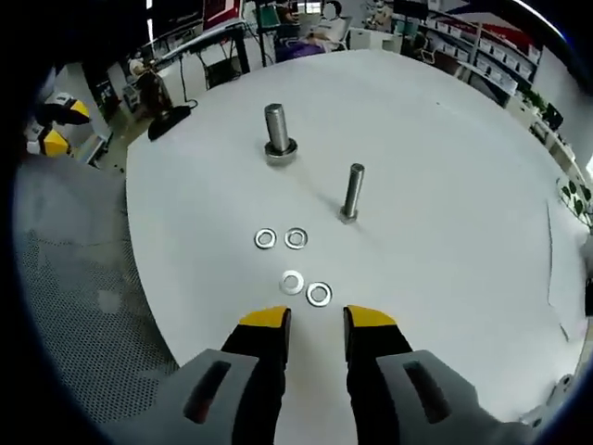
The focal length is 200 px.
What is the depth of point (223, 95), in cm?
35.1
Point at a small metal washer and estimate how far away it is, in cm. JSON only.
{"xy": [313, 286], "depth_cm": 14.3}
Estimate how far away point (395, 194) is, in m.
0.184
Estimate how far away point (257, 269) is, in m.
0.152
